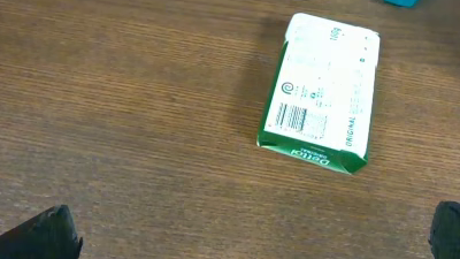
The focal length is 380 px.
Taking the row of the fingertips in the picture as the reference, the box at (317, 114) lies above it.
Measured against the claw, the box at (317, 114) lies right.
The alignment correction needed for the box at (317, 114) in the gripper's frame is 3.1 cm to the right and 2.4 cm down.
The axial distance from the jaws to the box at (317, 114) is 9.9 cm.
